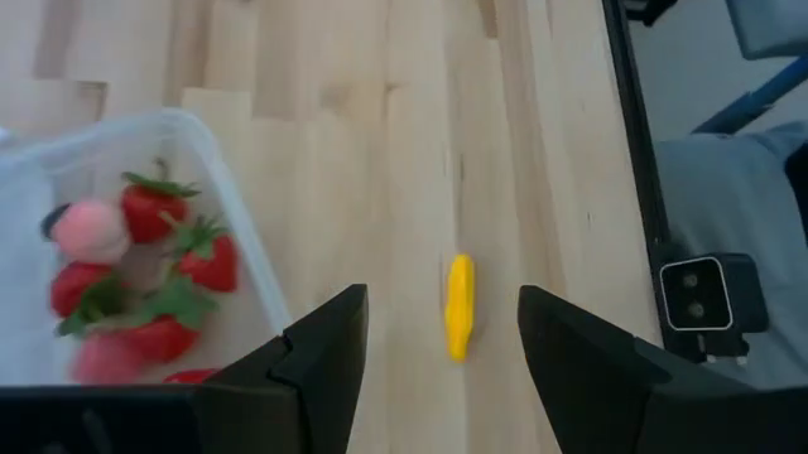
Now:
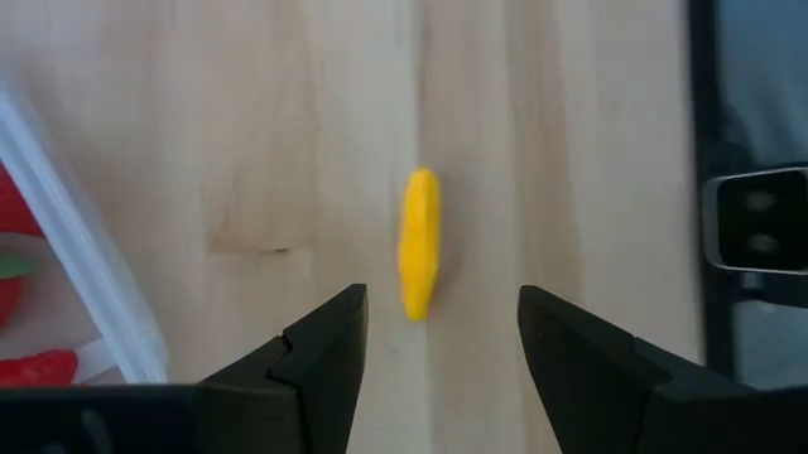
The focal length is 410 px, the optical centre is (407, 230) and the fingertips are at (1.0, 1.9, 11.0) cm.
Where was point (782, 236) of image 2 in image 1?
[707, 304]
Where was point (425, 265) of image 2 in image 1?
[465, 321]
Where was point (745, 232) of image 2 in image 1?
[686, 303]
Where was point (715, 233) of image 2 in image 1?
[667, 305]
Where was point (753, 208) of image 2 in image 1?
[687, 286]
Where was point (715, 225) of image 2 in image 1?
[666, 299]
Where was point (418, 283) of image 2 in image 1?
[459, 333]
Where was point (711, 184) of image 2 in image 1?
[660, 271]
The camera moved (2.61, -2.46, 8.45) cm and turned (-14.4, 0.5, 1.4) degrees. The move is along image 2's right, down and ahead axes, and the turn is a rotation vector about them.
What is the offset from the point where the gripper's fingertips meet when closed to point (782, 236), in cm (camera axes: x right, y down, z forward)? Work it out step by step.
In image 1: (707, 304)
Lens distortion: small
Without the rotation = (707, 304) rotated by (14.4, -0.5, -1.4) degrees = (699, 193)
Disparity in x = 699 - 782 = -83 px
Pixels from centre = 699 - 407 = 292 px
Depth = (focal length · move right - pixels from centre · move ahead) / disparity = (410 · 2.61 - 292 · 8.45) / (-83) = (1070.1 - 2467.4) / (-83) = -1397.3 / (-83) = 16.8 cm
Right of the camera ≈ 15.6 cm
Down from the camera ≈ 0.2 cm
Offset = (right, down, depth) - fingertips = (15.6, 0.2, 16.8) - (1.0, 1.9, 11.0) = (14.6, -1.7, 5.8) cm
Is that point where the fingertips would close? no
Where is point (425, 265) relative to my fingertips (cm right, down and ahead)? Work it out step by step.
In image 1: (465, 321)
Lens distortion: small
Without the rotation = (465, 321) rotated by (14.4, -0.5, -1.4) degrees = (461, 215)
Disparity in y = 215 - 265 = -50 px
Pixels from centre = 215 - 230 = -15 px
Depth = (focal length · move down - pixels from centre · move ahead) / disparity = (410 · (-2.46) - (-15) · 8.45) / (-50) = (-1008.6 - (-126.75)) / (-50) = -881.85 / (-50) = 17.6 cm
Right of the camera = (x - centre x) · depth / focal length = (425 - 407) · 17.6 / 410 = 0.8 cm
Down from the camera = (y - centre y) · depth / focal length = (265 - 230) · 17.6 / 410 = 1.5 cm
Offset = (right, down, depth) - fingertips = (0.8, 1.5, 17.6) - (1.0, 1.9, 11.0) = (-0.2, -0.4, 6.6) cm
Is that point where the fingertips would close? no
